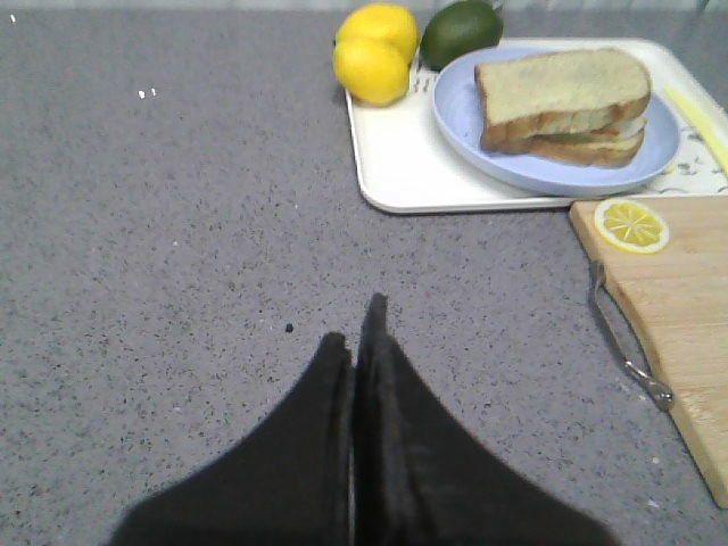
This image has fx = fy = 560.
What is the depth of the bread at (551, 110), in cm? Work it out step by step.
Physical span ≈ 13.1 cm
Edge pixels: (485, 115), (647, 103)
Span in the image = √((647 − 485)² + (115 − 103)²) = 162 px
Depth = focal length × physical span ÷ span in the image = 560 × 13.1 ÷ 162 = 45.3 cm
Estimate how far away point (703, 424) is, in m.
0.328
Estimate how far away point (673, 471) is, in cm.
32.5
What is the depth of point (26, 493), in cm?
29.6
